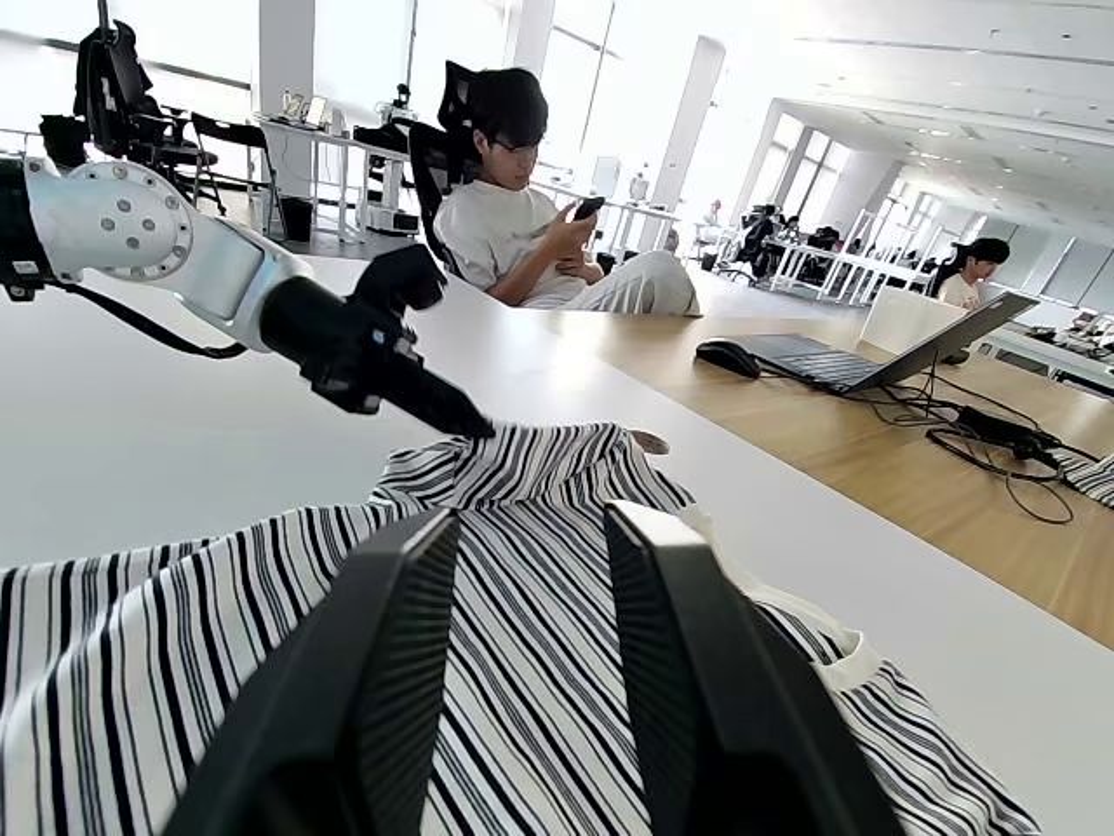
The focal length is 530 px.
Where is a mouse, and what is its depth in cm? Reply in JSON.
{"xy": [728, 356], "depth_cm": 75.9}
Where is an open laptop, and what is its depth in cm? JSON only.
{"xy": [951, 338], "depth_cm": 83.1}
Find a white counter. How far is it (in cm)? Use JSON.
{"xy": [157, 436], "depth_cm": 33.7}
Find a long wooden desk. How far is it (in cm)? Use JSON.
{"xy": [836, 481], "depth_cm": 50.7}
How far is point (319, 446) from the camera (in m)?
0.36
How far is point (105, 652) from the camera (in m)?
0.20
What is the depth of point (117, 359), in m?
0.41
